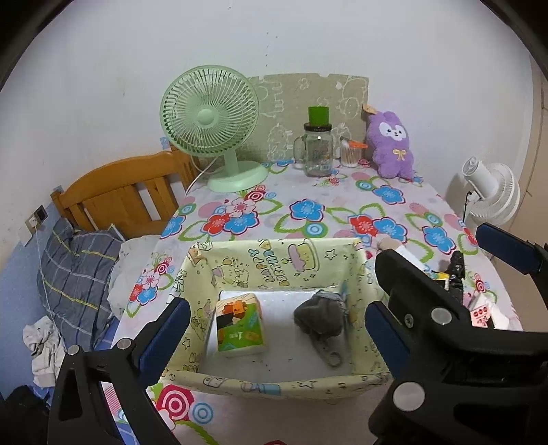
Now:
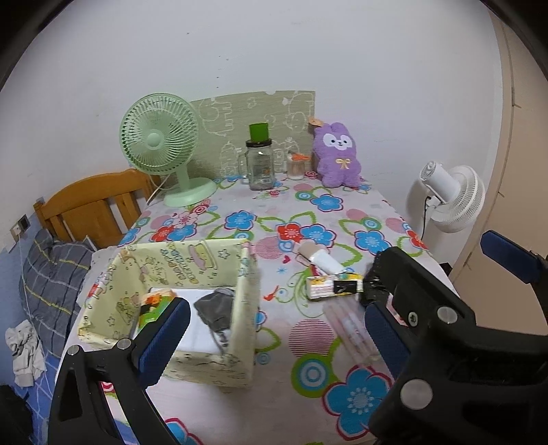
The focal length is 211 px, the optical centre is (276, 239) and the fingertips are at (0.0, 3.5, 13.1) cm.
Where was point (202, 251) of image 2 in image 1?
[306, 252]
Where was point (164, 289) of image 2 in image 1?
[245, 293]
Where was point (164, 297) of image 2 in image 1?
[249, 305]
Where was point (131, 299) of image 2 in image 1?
[203, 309]
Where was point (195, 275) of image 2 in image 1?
[288, 277]
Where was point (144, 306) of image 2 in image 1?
[222, 317]
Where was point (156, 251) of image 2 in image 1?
[241, 251]
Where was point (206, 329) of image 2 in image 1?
[308, 342]
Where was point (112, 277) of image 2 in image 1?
[183, 286]
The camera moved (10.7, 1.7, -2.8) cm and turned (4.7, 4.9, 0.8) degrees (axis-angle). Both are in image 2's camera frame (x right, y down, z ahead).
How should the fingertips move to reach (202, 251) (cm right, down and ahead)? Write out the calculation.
Same point in image 1: (306, 252)
Lens distortion: small
Without the rotation = (306, 252) rotated by (-4.7, -4.9, -0.8) degrees = (288, 269)
Parallax in x = 288 − 202 = 86 px
Pixels from centre = 288 − 276 = 12 px
Depth = (focal length × move right − pixels from centre × move ahead) / parallax = (211 × 10.7 − 12 × (-2.8)) / 86 = (2257.7 − (-33.6)) / 86 = 2291.3 / 86 = 26.6 cm
Right of the camera ≈ -9.7 cm
Down from the camera ≈ 1.7 cm
From the fingertips = (right, down, depth) − fingertips = (-9.7, 1.7, 26.6) − (0.0, 3.5, 13.1) = (-9.7, -1.8, 13.5) cm
Between the fingers? no
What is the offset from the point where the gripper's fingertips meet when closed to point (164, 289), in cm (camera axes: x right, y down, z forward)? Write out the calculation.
Same point in image 1: (245, 293)
Lens distortion: too large to triangulate
Depth by eye ≈ 27.4 cm
Right of the camera ≈ -16.4 cm
Down from the camera ≈ 7.4 cm
From the fingertips = (right, down, depth) − fingertips = (-16.4, 7.4, 27.4) − (0.0, 3.5, 13.1) = (-16.4, 3.9, 14.3) cm
Between the fingers? no
